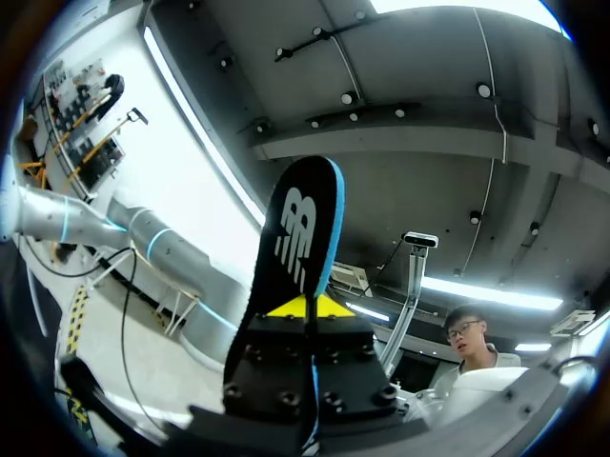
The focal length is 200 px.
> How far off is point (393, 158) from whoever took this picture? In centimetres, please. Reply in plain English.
The range from the camera to point (393, 158) is 210 centimetres.
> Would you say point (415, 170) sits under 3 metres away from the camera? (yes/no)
Yes.
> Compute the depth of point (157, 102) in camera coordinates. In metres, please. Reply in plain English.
Point (157, 102) sits 1.95 metres from the camera.
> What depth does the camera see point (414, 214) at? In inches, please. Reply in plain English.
The camera is separated from point (414, 214) by 97 inches.
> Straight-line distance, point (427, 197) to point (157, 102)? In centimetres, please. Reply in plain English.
Point (427, 197) and point (157, 102) are 405 centimetres apart.
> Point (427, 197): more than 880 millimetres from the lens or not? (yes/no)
Yes.
